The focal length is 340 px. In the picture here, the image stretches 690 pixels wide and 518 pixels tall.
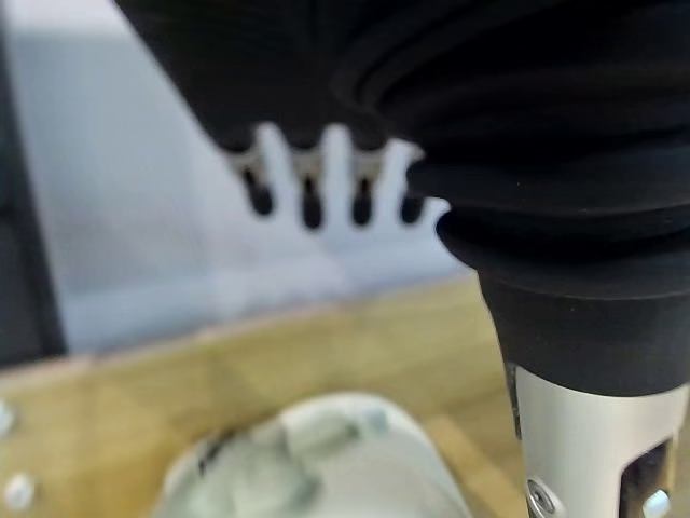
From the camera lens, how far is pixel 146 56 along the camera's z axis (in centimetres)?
20.7

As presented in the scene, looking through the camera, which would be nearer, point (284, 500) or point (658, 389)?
point (658, 389)

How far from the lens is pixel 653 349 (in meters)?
0.067

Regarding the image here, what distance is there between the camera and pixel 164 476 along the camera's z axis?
0.552 ft

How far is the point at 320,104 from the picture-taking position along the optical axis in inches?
3.35

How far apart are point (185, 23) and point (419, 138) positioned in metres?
0.049

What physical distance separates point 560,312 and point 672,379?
2.8 cm

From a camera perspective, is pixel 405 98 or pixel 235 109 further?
pixel 235 109

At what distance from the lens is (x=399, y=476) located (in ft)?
0.460

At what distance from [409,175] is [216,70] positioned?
0.049 metres

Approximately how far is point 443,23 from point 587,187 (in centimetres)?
3.3

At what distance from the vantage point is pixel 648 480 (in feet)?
0.272

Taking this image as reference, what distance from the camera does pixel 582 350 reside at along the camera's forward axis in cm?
7.2

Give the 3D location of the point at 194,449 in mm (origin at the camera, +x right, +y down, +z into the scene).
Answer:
(-78, 85, 168)

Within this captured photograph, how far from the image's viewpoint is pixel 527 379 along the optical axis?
0.284 feet

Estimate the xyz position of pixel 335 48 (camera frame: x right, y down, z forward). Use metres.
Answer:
(-0.003, -0.043, 0.063)

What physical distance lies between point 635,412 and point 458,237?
55 millimetres

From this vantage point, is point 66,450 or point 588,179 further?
point 66,450

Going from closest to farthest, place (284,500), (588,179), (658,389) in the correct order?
(588,179), (658,389), (284,500)

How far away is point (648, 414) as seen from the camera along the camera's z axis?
7.4 cm

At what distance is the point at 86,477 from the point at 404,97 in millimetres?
203

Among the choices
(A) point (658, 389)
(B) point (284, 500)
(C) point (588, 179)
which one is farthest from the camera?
(B) point (284, 500)

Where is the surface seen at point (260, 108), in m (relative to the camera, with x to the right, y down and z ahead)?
(-0.024, -0.044, 0.088)
